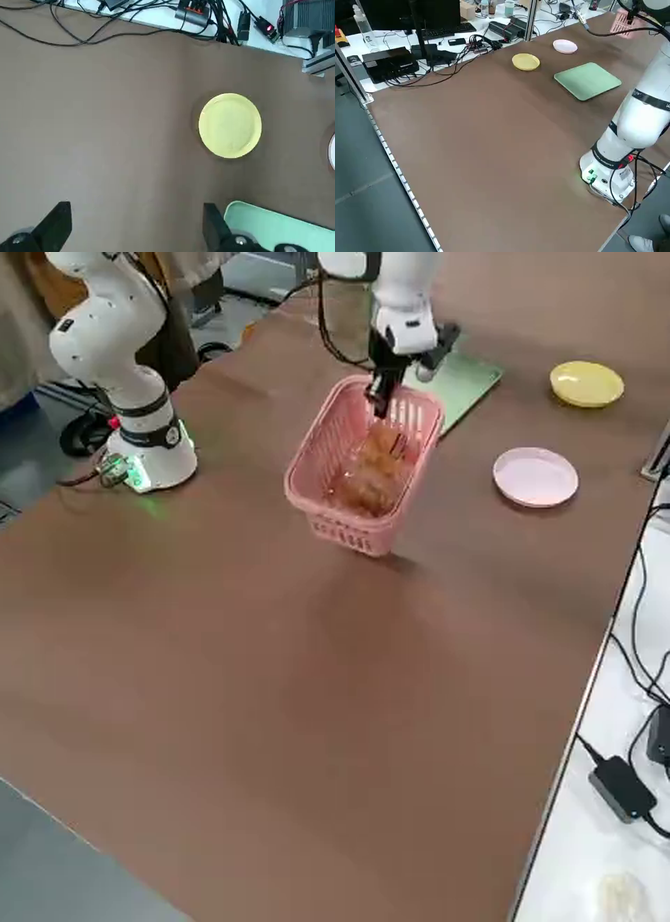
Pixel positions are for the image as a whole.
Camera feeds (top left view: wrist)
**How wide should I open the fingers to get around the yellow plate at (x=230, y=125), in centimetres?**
18.6 cm

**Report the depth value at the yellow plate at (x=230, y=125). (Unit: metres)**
0.656 m

